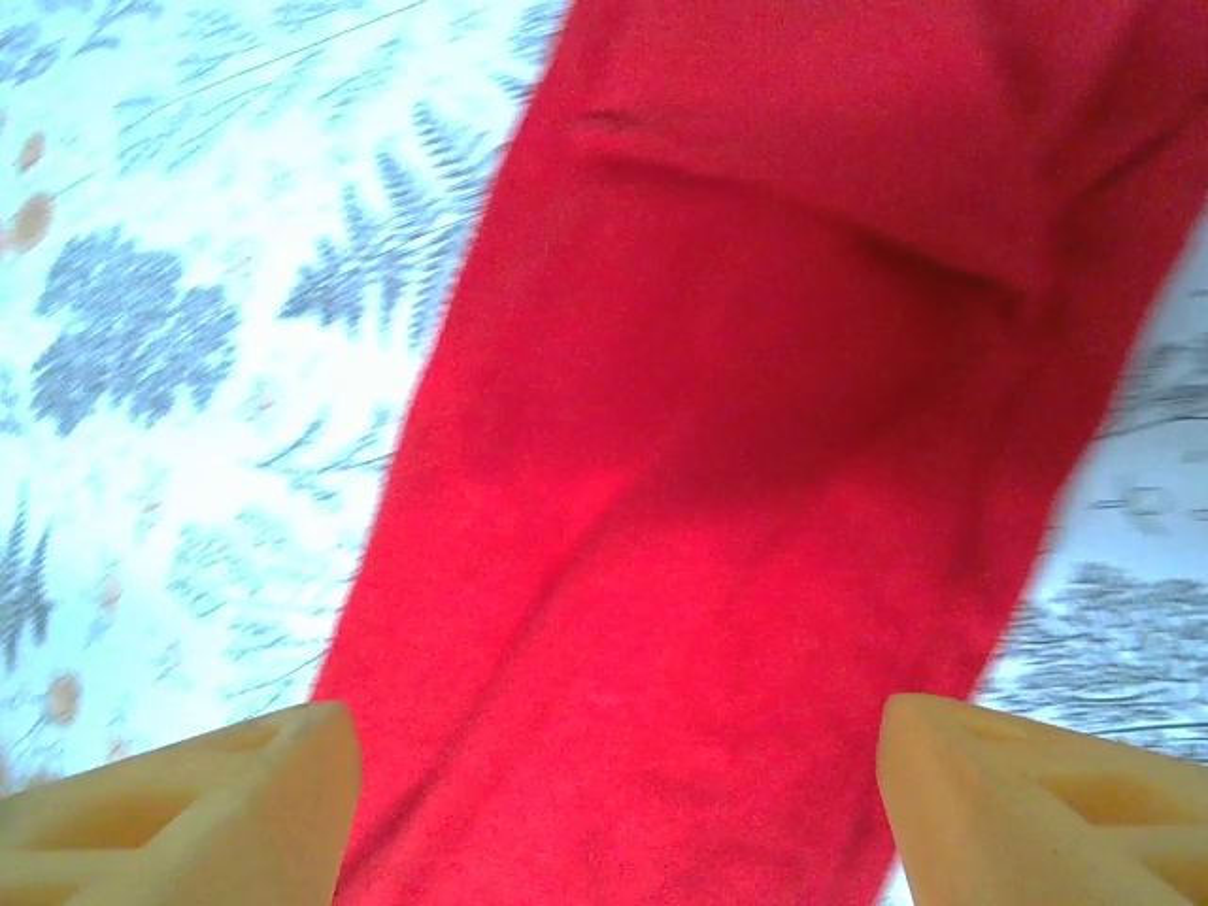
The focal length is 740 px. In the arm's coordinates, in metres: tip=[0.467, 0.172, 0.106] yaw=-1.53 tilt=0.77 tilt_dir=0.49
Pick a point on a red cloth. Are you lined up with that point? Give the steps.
Red cloth: at (816, 272)
Going straight down, the gripper lands at: (758, 684)
Error right in the image ~ 0.022 m
Error up in the image ~ 0.096 m
Image right, in the arm's axes = (cos(yaw), sin(yaw)) = (cos(-1.53), sin(-1.53)) = (0.041, -0.999)
Image up, in the arm's axes = (-sin(yaw), cos(yaw)) = (0.999, 0.041)
Move = error right * image right + error up * image up = 0.022 * (0.041, -0.999) + 0.096 * (0.999, 0.041) = (0.097, -0.018) m
Target = tip + move = (0.467, 0.172) + (0.097, -0.018) = (0.564, 0.154) m
Distance to move = sqrt(0.097**2 + (-0.018)**2) = 0.099 m
Lined up (within 0.02 m)? 0.099 >= 0.02, so no
